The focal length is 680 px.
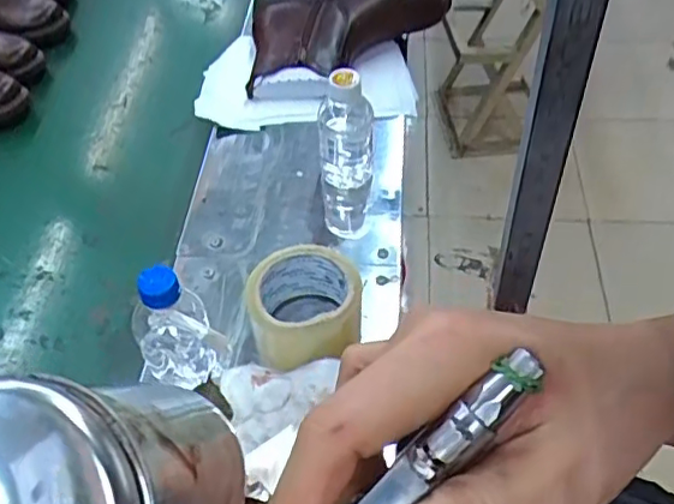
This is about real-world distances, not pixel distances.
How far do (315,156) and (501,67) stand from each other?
5.952 feet

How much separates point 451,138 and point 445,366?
2.193 metres

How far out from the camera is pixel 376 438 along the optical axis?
18.6 centimetres

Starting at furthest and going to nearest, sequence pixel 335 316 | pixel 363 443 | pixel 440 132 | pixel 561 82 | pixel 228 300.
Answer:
1. pixel 440 132
2. pixel 228 300
3. pixel 335 316
4. pixel 561 82
5. pixel 363 443

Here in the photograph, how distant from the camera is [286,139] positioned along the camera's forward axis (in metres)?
0.845

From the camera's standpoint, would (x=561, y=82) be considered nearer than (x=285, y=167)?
Yes

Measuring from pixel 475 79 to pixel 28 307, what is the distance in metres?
2.053

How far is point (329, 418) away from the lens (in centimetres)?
18.6

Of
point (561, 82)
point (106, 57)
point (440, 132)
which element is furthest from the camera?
point (440, 132)

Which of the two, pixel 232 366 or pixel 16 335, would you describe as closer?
pixel 232 366

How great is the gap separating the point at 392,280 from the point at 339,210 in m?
0.155

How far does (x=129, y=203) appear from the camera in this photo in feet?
2.690

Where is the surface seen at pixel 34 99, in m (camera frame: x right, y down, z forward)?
(-0.438, -0.221, 0.988)

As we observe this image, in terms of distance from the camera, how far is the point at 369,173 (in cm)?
79.4

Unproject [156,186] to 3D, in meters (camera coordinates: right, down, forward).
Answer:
(-0.217, -0.079, 0.822)

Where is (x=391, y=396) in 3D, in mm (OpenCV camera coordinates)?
(15, 40, 189)

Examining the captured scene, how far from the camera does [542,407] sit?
0.629ft

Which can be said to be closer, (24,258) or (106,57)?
(24,258)

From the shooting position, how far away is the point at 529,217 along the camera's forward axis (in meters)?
0.531

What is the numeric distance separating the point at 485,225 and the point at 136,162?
1.088m

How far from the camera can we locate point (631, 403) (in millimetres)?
196

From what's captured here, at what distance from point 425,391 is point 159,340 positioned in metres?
0.427

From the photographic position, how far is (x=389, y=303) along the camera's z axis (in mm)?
690
